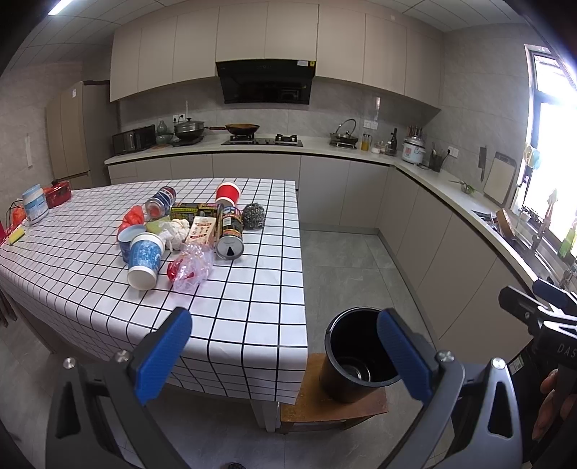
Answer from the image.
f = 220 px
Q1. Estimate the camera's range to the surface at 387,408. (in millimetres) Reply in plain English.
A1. From where the picture was taken, the surface at 387,408 is about 500 mm away.

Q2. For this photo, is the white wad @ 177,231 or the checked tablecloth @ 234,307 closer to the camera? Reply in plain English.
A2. Between the white wad @ 177,231 and the checked tablecloth @ 234,307, the one closer to the camera is the checked tablecloth.

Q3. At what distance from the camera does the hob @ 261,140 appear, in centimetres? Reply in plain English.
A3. Along the camera's viewing axis, the hob @ 261,140 is 191.3 cm out.

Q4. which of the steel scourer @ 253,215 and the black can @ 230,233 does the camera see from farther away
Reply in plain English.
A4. Between the steel scourer @ 253,215 and the black can @ 230,233, the one lying at greater depth is the steel scourer.

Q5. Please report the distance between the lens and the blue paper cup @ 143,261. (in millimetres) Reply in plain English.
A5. Looking through the camera, the blue paper cup @ 143,261 is about 301 mm away.

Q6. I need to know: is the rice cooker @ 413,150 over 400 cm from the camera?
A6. no

